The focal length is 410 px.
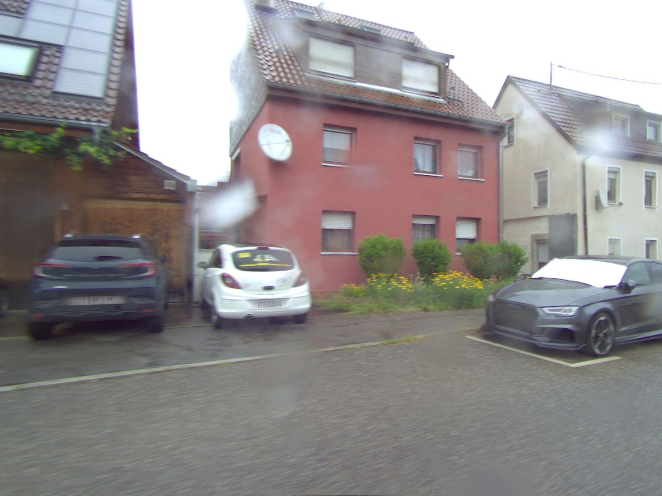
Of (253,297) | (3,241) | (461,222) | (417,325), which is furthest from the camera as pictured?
(461,222)

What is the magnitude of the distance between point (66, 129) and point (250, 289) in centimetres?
574

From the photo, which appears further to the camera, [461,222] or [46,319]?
[461,222]

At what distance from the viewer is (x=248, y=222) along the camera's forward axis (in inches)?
512

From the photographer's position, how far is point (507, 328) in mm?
5981

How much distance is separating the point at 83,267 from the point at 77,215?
4.57 metres

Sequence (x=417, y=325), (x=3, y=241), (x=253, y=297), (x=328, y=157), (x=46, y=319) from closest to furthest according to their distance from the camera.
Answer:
(x=46, y=319) → (x=253, y=297) → (x=417, y=325) → (x=3, y=241) → (x=328, y=157)

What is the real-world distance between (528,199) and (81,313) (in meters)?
16.8

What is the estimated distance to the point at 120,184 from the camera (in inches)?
387

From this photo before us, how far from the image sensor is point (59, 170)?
9.36 metres

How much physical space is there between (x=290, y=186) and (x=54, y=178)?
17.6ft

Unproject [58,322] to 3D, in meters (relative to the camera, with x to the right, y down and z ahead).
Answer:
(-3.76, 0.99, 5.80)

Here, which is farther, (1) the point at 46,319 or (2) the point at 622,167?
(2) the point at 622,167

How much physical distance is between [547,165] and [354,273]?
10157 mm

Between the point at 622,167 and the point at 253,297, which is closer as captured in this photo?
the point at 253,297

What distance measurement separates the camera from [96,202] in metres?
9.84

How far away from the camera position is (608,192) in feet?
62.4

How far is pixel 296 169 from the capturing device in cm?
1129

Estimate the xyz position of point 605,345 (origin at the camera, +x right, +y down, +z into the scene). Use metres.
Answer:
(4.24, 1.44, 6.09)

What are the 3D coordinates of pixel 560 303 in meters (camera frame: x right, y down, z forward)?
(3.31, 0.76, 5.71)

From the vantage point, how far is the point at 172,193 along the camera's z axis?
1026cm

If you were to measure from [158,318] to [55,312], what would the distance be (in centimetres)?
129

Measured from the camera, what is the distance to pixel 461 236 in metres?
13.8
